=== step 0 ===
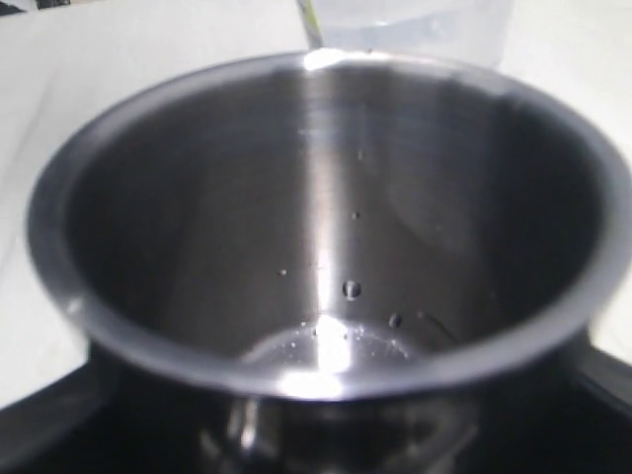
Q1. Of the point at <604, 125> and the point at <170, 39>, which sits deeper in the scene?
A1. The point at <170, 39> is farther.

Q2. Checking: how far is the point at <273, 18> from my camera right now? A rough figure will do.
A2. It's about 15 inches away.

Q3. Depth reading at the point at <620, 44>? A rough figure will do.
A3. 11 inches or so.

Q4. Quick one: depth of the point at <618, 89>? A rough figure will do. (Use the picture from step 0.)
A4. Its depth is about 10 inches.

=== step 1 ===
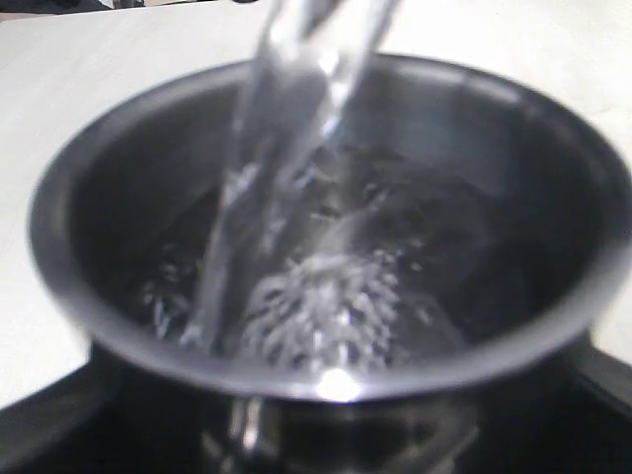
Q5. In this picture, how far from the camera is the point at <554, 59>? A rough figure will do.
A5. Close to 13 inches.

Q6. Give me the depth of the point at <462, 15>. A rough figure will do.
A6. Close to 16 inches.

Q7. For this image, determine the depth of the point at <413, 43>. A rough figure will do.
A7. It's about 14 inches away.

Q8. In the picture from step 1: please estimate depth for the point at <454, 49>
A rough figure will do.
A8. About 14 inches from the camera.

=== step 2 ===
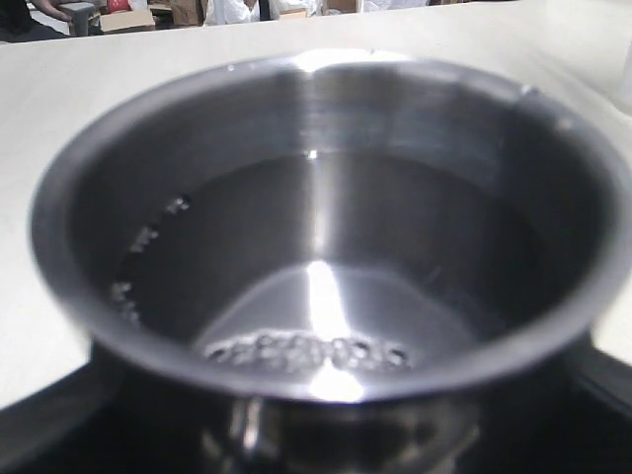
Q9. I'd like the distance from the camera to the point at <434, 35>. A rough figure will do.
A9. Looks like 18 inches.

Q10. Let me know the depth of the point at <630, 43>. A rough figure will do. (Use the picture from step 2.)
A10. Depth: 16 inches.

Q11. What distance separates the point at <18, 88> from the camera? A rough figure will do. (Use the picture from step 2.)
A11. It's 15 inches away.

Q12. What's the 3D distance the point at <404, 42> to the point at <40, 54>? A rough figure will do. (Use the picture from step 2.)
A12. ~13 inches

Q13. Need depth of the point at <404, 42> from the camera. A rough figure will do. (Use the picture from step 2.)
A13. Looks like 17 inches.

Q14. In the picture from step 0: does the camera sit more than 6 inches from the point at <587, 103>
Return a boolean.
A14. true

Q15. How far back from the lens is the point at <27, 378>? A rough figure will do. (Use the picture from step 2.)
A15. 7 inches, roughly.

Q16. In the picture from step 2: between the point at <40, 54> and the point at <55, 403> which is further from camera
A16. Farther: the point at <40, 54>

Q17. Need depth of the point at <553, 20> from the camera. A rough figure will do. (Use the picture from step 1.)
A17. 15 inches, roughly.

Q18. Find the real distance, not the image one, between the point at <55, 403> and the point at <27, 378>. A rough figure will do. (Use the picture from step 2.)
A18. Close to 5 inches.

